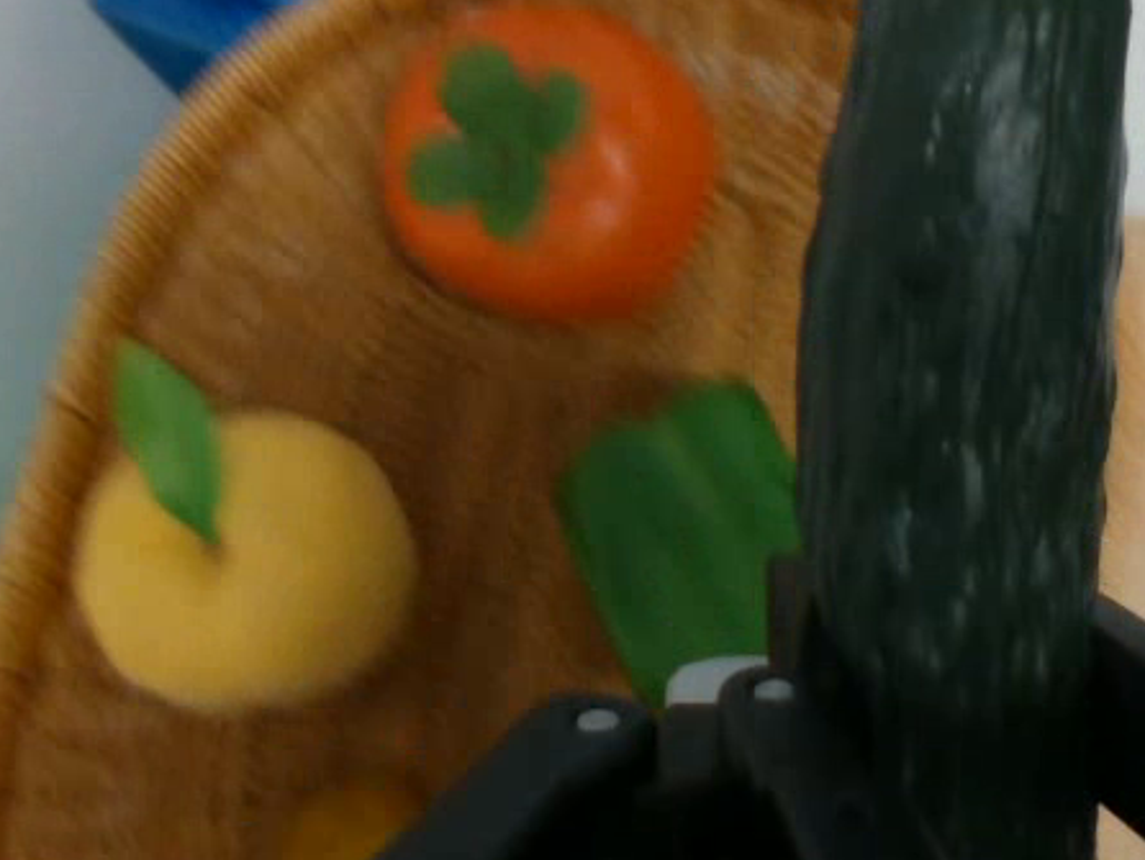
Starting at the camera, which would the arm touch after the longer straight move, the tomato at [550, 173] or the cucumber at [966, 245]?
The tomato.
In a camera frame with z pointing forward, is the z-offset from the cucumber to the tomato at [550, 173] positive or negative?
Positive.
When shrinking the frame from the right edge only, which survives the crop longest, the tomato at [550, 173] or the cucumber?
The tomato.
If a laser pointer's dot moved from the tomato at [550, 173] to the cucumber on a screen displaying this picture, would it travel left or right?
Right.
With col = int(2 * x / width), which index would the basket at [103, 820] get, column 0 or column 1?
Column 0.
